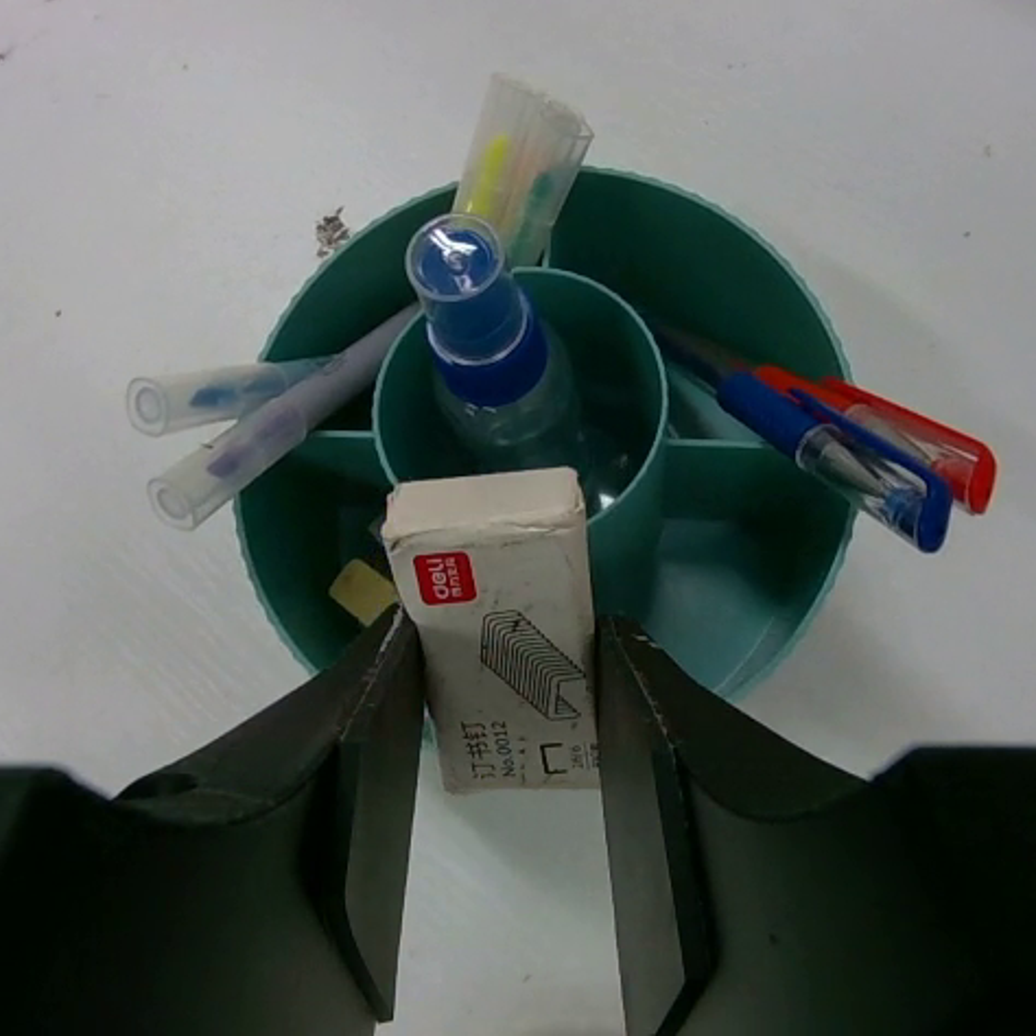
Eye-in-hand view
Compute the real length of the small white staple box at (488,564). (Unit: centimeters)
roughly 5.3 cm
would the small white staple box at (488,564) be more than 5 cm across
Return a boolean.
false
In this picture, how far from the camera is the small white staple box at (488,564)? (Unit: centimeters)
roughly 12.9 cm
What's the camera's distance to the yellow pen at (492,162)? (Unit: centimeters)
roughly 19.8 cm
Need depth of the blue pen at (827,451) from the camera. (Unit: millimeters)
roughly 172 mm
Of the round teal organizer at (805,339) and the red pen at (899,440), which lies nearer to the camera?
the red pen
